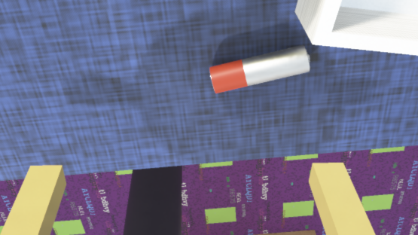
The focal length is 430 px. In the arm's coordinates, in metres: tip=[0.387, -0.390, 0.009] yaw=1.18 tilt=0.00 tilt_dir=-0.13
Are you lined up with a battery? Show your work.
Battery: pixel (259, 68)
Going straight down, the gripper lands at: (187, 71)
Error right in the picture ~ 0.036 m
Error up in the picture ~ 0.009 m
Picture right, in the arm's axes = (cos(yaw), sin(yaw)) = (cos(1.18), sin(1.18)) = (0.381, 0.925)
Picture up, in the arm's axes = (-sin(yaw), cos(yaw)) = (-0.925, 0.381)
Move = error right * picture right + error up * picture up = 0.036 * (0.381, 0.925) + 0.009 * (-0.925, 0.381) = (0.005, 0.037) m
Target = tip + move = (0.387, -0.390) + (0.005, 0.037) = (0.392, -0.353) m
Length of the move = sqrt(0.005**2 + 0.037**2) = 0.037 m
Lined up (within 0.02 m)? 0.037 >= 0.02, so no
